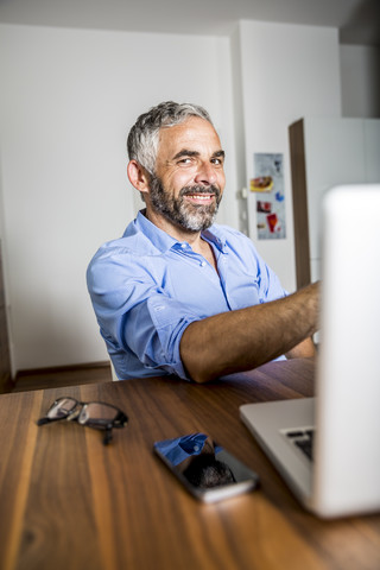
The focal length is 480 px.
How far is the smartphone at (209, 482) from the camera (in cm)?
55.1
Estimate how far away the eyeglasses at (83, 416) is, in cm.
73.4
